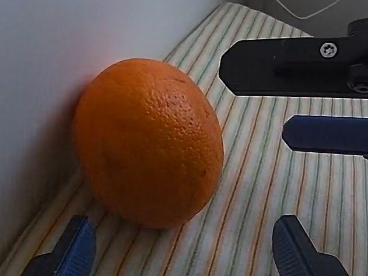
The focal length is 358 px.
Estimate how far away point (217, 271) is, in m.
0.149
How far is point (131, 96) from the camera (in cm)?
12.8
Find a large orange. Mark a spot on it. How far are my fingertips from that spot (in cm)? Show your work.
Where the fingertips would meet: pixel (183, 220), depth ≈ 13.1 cm
Large orange: pixel (149, 142), depth ≈ 12.6 cm
Ahead = object depth − fingertip depth = 12.6 − 13.1 = -0.5 cm
Right of the fingertips ≈ -1.2 cm
Down from the fingertips ≈ -2.9 cm
Distance = √(ahead² + right² + down²) = √((-0.5)² + (-1.2)² + (-2.9)²) = 3.2 cm
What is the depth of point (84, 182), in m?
0.172
